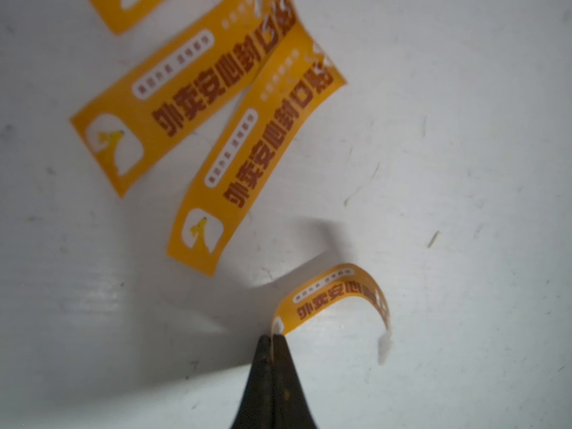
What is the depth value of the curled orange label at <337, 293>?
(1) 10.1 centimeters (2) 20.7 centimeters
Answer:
1
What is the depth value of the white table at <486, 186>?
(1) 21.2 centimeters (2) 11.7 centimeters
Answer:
2
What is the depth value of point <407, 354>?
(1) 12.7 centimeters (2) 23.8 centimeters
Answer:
1
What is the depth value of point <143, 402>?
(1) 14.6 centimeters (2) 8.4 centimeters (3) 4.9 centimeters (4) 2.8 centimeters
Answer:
2
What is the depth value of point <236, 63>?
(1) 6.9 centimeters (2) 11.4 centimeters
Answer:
1
